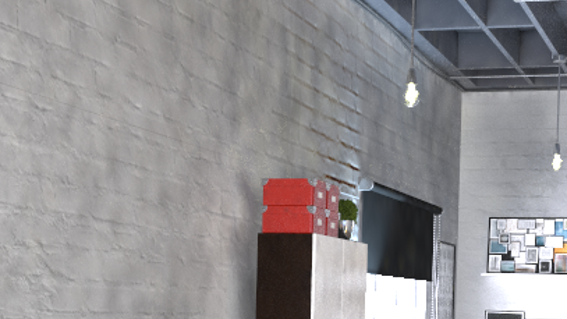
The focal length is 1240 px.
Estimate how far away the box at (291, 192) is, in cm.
593.5
